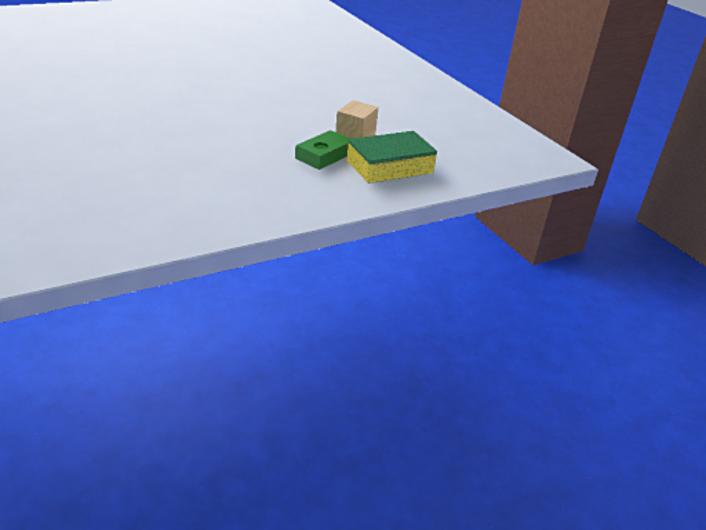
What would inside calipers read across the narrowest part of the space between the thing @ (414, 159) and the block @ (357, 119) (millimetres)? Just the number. 26
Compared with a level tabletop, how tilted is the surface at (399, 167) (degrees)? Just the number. 89
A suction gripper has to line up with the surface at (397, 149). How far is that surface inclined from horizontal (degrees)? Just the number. 1
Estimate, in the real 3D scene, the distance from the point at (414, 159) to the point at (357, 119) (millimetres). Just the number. 113
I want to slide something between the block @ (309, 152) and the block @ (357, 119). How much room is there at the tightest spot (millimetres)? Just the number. 7
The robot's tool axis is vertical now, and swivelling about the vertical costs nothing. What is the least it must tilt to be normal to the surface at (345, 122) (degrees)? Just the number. 89
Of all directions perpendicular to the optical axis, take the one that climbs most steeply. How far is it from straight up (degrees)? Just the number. 36
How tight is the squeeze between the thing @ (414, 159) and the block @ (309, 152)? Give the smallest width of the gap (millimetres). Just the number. 10
